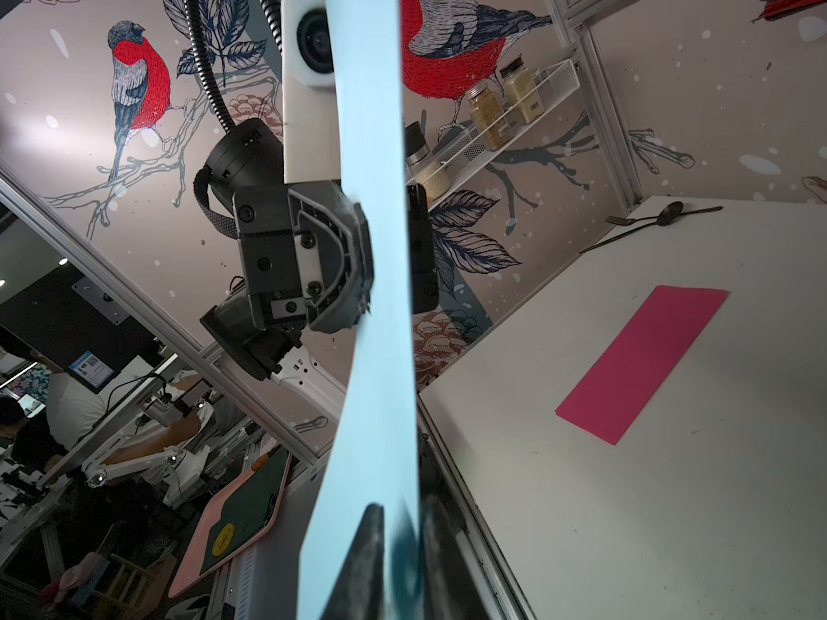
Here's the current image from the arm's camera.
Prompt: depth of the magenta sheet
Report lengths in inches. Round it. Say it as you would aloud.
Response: twenty-two inches

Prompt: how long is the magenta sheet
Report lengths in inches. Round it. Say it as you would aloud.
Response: twelve inches

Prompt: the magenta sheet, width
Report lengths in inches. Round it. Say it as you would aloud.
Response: four inches

